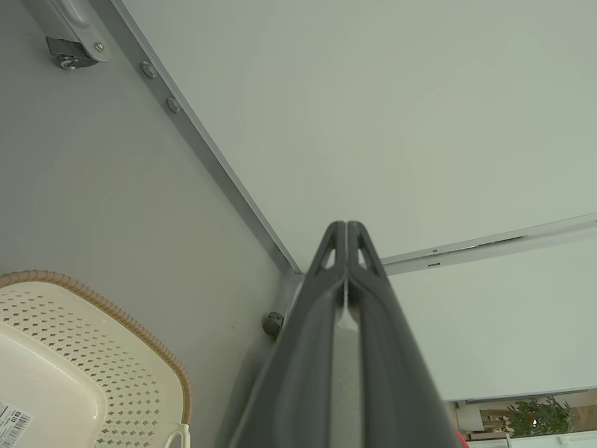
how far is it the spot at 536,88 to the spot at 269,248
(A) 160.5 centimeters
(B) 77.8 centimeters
B

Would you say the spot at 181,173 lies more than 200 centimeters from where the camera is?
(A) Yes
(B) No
B

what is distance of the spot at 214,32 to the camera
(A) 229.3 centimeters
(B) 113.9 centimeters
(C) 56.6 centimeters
C

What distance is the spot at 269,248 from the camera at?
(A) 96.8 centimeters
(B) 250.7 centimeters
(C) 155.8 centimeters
A

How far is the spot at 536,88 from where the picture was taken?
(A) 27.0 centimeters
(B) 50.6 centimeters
B

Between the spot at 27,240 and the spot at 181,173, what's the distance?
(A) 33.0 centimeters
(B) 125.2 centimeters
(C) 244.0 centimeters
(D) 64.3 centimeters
A

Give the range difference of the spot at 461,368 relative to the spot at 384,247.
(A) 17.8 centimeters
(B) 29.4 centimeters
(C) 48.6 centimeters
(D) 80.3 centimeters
B

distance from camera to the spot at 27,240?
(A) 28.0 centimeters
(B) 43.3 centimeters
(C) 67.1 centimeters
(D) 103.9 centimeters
B

